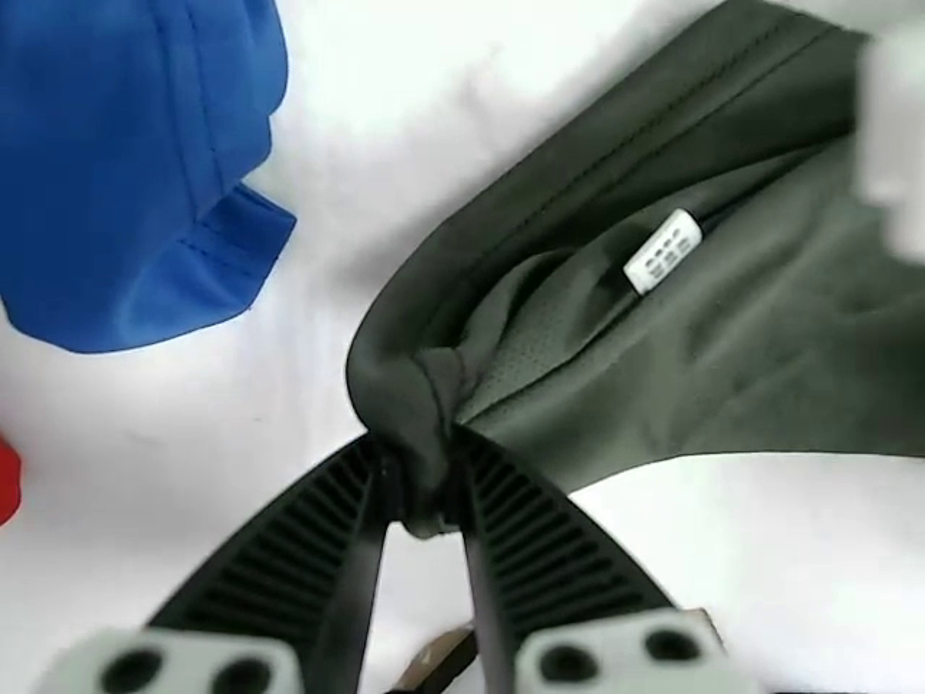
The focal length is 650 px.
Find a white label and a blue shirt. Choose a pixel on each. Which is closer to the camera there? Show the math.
White label: pixel (664, 249), depth ~ 14.9 cm
Blue shirt: pixel (117, 145), depth ~ 12.6 cm
Depths: 12.6 < 14.9
Closer to the camera: blue shirt
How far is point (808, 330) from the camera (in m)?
0.171
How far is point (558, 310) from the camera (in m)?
0.154
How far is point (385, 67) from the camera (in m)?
0.142
